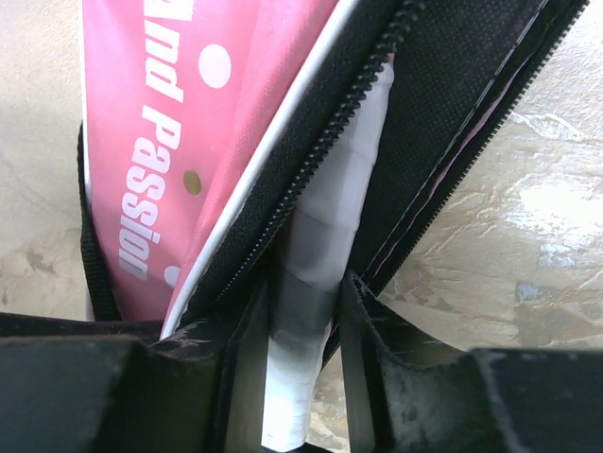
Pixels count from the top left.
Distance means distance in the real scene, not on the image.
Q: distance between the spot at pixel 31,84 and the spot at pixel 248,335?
Straight-line distance, the spot at pixel 31,84 to the spot at pixel 248,335: 17.0 cm.
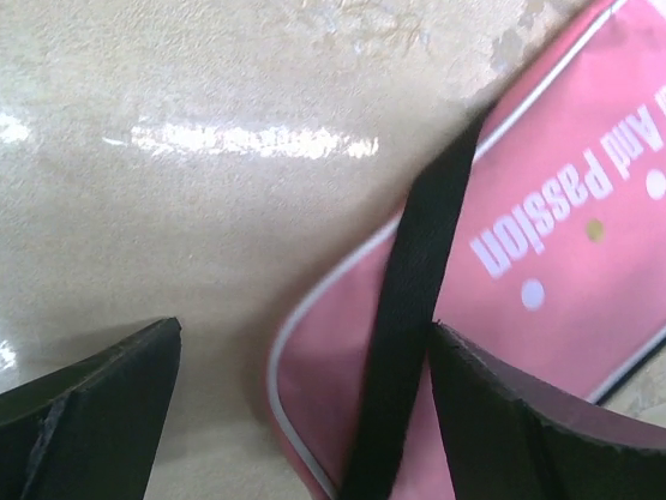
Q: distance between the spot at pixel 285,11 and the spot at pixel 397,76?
Straight-line distance, the spot at pixel 285,11 to the spot at pixel 397,76: 4.8 cm.
